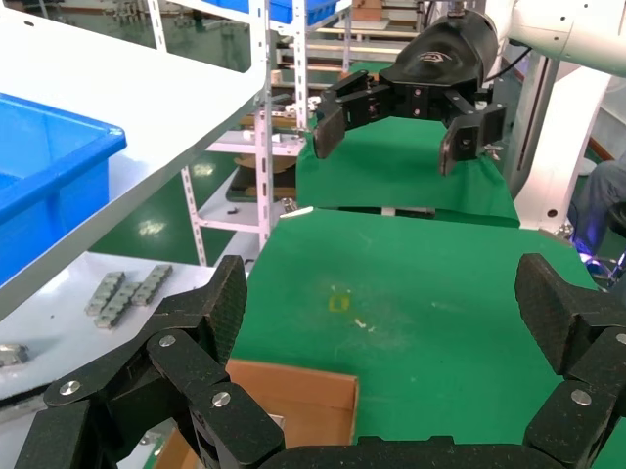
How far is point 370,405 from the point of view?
1.736 ft

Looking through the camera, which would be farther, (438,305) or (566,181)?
(566,181)

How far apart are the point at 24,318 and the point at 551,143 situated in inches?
74.11

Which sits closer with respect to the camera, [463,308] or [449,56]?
[449,56]

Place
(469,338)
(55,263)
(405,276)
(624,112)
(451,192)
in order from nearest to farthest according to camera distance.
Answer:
1. (55,263)
2. (469,338)
3. (405,276)
4. (451,192)
5. (624,112)

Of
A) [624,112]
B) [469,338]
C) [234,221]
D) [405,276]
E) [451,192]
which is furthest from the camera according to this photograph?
[624,112]

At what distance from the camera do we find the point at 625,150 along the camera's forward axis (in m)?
3.176

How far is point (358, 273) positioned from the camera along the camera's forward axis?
0.750m

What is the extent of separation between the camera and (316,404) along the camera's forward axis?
0.527m

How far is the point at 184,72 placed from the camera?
0.686 metres

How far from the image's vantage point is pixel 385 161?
1420 mm

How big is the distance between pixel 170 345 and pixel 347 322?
56.1 centimetres

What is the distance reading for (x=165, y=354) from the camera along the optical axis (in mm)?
103

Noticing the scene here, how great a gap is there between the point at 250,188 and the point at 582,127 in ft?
4.831

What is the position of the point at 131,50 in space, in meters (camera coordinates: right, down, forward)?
(-0.295, -0.302, 0.724)

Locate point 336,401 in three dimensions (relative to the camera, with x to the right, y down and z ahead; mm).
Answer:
(30, 205, 518)

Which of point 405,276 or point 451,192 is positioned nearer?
point 405,276

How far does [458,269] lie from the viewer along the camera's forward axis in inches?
29.92

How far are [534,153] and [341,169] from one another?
94.5 cm

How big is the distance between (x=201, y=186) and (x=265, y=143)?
2147 mm

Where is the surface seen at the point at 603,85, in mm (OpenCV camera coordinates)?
(1125, -581, 1554)

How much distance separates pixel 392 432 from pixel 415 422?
1.27 inches

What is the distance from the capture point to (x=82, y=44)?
71.2 cm
